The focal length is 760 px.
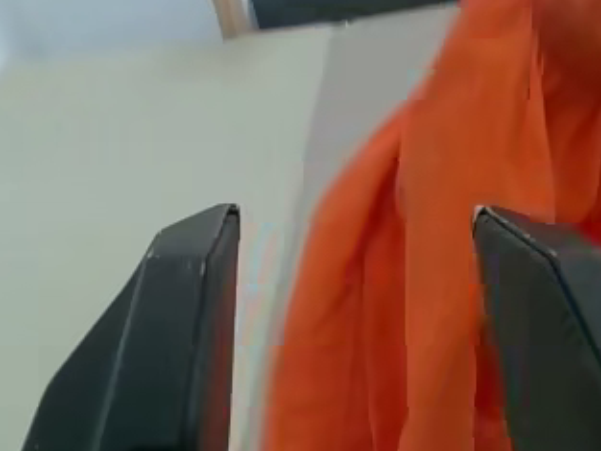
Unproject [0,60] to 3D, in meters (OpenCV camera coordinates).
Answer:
(-0.349, -0.193, 0.860)

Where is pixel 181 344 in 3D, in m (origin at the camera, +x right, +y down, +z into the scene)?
(-0.011, 0.011, 0.070)

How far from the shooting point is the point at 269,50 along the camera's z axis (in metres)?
0.783

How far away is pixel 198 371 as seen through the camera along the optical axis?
0.223ft

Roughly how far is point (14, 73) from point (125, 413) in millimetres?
900

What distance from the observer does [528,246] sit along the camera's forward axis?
86 mm

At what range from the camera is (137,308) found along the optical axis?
0.074m

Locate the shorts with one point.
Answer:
[592,173]

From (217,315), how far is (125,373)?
14 mm

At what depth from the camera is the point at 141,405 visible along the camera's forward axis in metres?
0.064

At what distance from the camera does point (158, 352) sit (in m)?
0.069

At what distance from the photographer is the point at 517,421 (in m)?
0.086

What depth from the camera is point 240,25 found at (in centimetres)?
82.1
